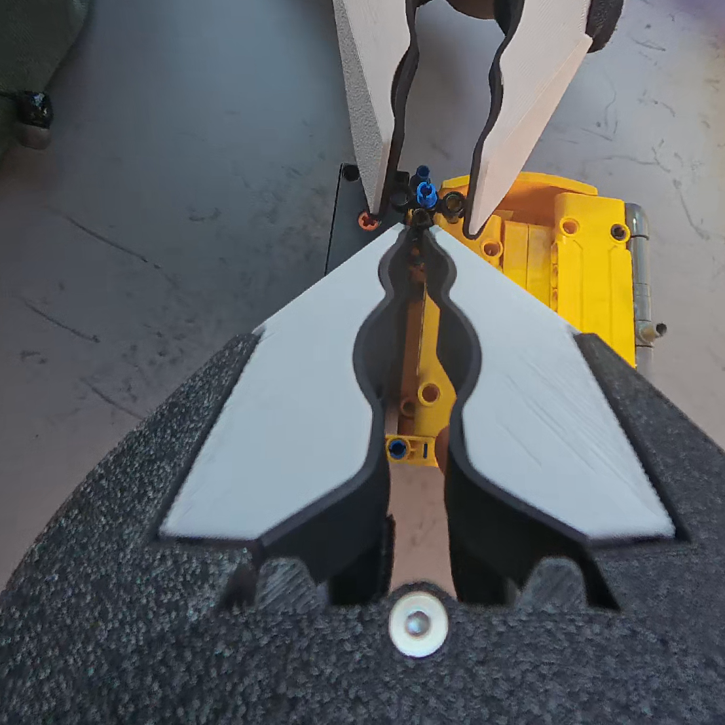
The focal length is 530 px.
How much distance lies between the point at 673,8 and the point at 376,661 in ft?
1.25

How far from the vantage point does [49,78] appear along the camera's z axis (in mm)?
232

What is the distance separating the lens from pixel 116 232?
0.23m

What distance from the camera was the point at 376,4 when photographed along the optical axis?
132mm

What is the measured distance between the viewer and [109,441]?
226 mm

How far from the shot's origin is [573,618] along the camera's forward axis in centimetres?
5.4

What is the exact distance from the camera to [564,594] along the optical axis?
0.195ft

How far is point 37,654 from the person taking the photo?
0.06m

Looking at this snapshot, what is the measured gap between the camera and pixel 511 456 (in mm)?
74

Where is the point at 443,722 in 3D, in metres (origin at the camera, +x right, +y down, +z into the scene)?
(0.008, 0.030, 0.050)

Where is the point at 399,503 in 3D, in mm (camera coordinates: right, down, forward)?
(19, 57, 237)

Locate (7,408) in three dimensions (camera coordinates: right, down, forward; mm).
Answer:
(-130, 14, 223)

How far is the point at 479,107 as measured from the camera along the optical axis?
254 millimetres
